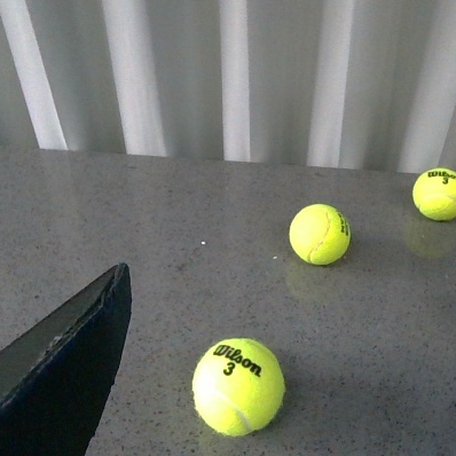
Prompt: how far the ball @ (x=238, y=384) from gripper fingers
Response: I'd put it at 24.4cm.

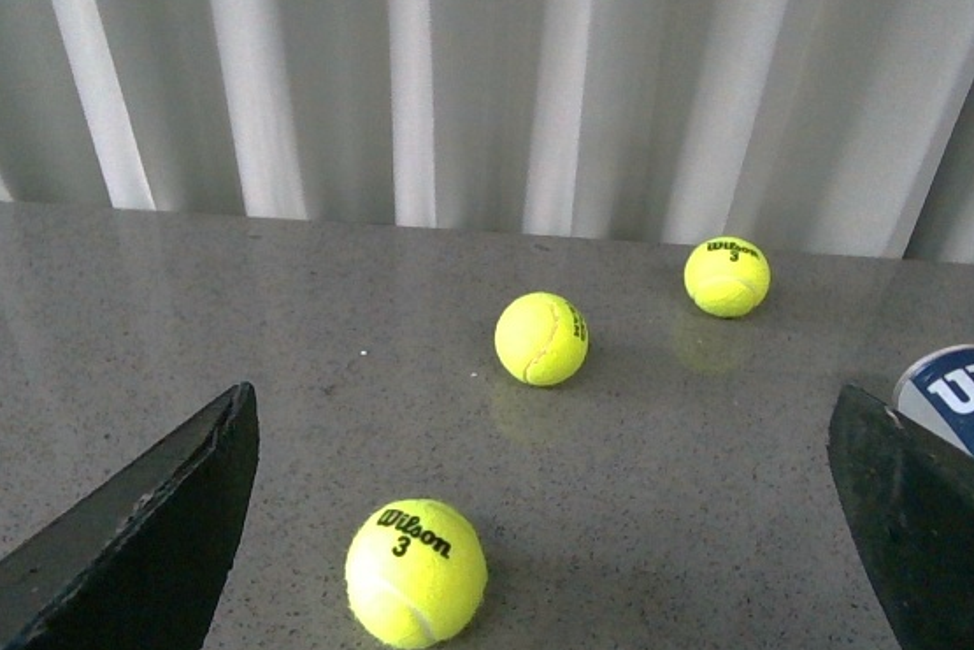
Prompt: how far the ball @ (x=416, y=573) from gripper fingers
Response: I'd put it at 24.4cm.

